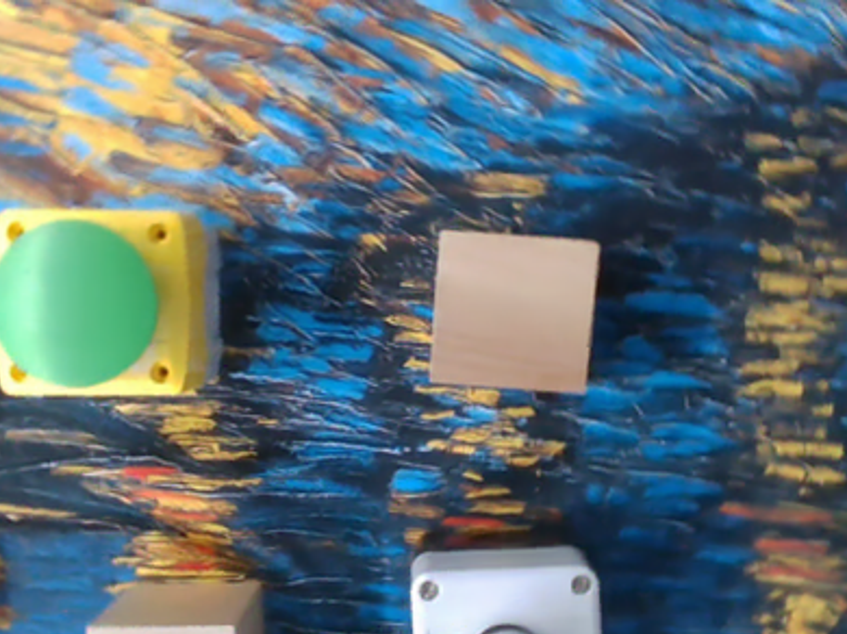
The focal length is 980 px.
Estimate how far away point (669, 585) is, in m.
0.436
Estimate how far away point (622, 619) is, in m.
0.438
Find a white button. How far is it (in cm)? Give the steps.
Pixel: (504, 619)
Edges: (411, 618), (600, 618)
Size in the image = 600 − 411 = 189 px
Physical size ≈ 7.1 cm
Distance from the camera = focal length × physical size ÷ size in the image = 980 × 7.1 ÷ 189 = 36.8 cm
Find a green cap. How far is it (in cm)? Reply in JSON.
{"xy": [77, 294], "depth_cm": 34.9}
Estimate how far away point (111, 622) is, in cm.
39.5
